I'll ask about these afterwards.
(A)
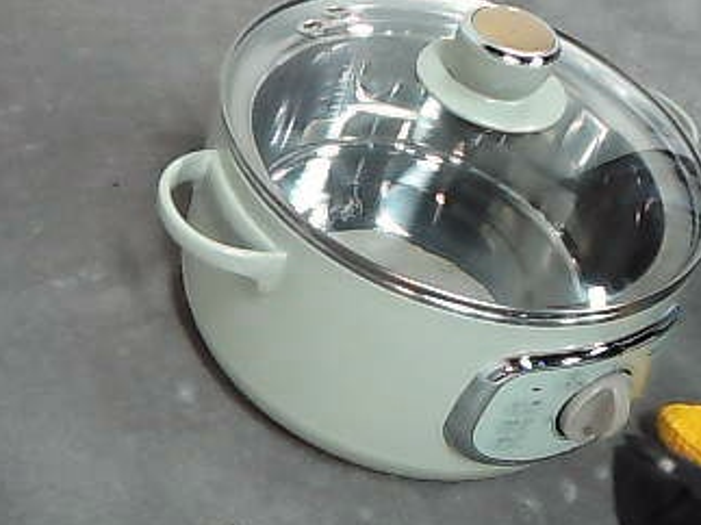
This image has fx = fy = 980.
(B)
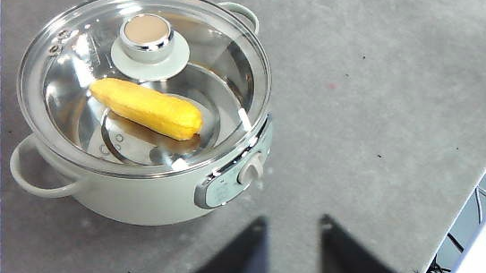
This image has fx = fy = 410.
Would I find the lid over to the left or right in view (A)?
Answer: right
